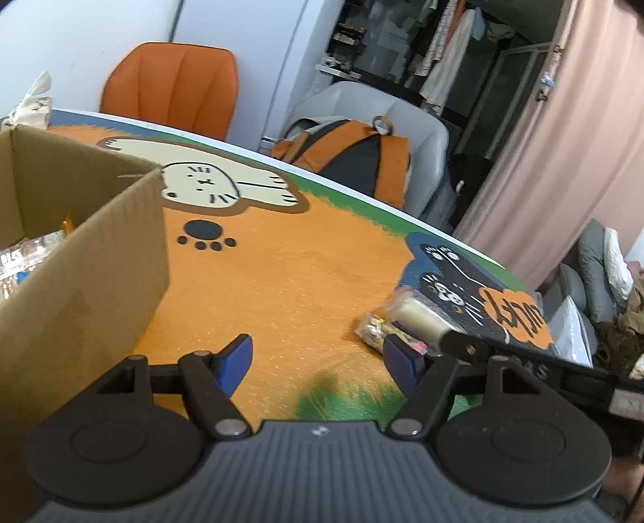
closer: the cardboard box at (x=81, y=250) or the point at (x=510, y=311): the cardboard box at (x=81, y=250)
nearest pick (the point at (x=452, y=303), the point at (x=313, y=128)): the point at (x=452, y=303)
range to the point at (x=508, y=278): 42.3 cm
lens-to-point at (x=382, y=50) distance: 244.6 cm
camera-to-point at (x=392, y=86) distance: 261.8 cm
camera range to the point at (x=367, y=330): 21.2 cm
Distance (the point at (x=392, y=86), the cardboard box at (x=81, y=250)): 325.6 cm
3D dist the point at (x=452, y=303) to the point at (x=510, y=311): 11.5 cm
